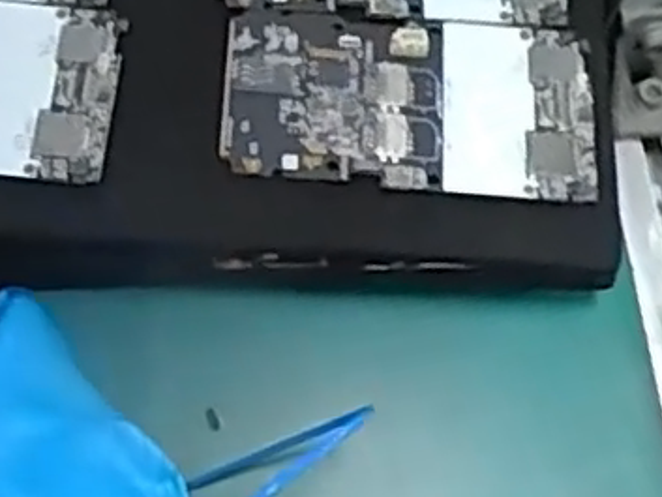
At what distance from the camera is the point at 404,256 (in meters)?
0.398

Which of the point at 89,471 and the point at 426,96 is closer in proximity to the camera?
the point at 89,471

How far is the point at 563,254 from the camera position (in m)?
0.402

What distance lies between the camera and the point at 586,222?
0.404m

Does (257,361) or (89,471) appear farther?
(257,361)

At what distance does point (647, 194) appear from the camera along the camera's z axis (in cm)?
47.6

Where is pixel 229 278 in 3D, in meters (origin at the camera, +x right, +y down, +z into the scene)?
(-0.038, 0.011, 0.426)

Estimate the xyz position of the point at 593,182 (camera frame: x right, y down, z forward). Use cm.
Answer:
(9.2, -2.3, 40.3)

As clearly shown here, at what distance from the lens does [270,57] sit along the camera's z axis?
404mm

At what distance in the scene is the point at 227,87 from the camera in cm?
39.6

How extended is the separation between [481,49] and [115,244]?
152 mm

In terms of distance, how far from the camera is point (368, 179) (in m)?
0.392

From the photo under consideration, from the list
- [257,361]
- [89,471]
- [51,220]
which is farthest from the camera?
[257,361]

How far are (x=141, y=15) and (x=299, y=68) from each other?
0.060 meters

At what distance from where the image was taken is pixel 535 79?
418 millimetres

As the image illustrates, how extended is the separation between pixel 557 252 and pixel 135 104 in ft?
0.518

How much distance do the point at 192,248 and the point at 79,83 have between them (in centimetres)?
7.1

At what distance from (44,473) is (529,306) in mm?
198

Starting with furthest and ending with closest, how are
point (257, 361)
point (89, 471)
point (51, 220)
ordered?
point (257, 361), point (51, 220), point (89, 471)

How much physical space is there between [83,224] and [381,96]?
0.115 metres

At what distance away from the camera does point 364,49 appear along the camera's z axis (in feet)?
1.341

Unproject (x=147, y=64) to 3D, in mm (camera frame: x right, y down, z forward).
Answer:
(-66, -66, 398)
